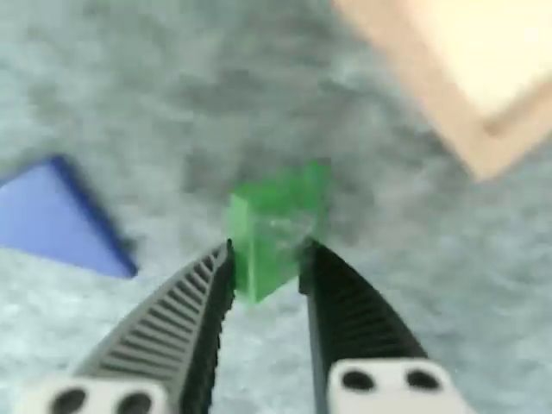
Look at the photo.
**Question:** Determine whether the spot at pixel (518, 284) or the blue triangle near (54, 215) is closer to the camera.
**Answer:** The blue triangle near (54, 215).

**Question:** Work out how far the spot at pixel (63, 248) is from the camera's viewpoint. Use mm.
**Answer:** 124 mm or so.

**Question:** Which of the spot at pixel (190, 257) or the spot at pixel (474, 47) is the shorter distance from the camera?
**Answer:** That's the spot at pixel (474, 47).

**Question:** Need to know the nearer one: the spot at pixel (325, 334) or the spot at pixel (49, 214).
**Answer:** The spot at pixel (325, 334), it seems.

